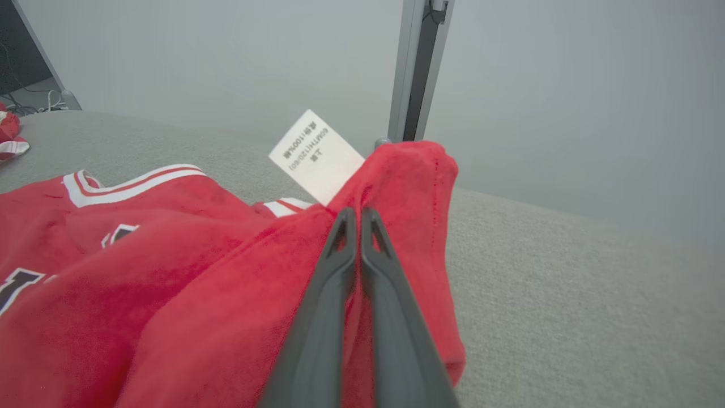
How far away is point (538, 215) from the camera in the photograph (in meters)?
0.272

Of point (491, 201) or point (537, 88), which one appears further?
point (537, 88)

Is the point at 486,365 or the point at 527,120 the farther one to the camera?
the point at 527,120

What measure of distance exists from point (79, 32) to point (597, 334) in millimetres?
1177

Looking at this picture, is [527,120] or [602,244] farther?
[527,120]

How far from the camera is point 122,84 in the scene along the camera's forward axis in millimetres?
743

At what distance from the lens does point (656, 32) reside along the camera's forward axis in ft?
1.269

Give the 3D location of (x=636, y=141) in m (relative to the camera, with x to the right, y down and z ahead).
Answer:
(0.496, -0.150, 0.486)

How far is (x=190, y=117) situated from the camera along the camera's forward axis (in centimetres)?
74.6

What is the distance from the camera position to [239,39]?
0.578 m

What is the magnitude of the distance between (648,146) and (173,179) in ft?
2.369

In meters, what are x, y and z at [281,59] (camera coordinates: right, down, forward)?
(-0.174, -0.348, 0.581)

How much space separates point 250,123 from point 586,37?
0.701 m

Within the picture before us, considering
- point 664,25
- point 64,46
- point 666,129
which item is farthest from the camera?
point 64,46

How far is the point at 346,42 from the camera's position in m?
0.524

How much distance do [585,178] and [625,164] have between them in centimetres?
6.7

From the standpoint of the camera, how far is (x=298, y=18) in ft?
1.709

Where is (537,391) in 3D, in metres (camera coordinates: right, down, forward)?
(0.096, 0.092, 0.150)

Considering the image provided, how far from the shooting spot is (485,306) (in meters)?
0.187

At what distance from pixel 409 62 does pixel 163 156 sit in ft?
1.446

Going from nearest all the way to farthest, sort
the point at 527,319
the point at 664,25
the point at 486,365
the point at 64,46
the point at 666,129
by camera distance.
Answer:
the point at 486,365, the point at 527,319, the point at 664,25, the point at 666,129, the point at 64,46

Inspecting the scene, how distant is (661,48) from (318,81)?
23.11 inches

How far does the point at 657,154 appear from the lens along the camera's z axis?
19.14 inches
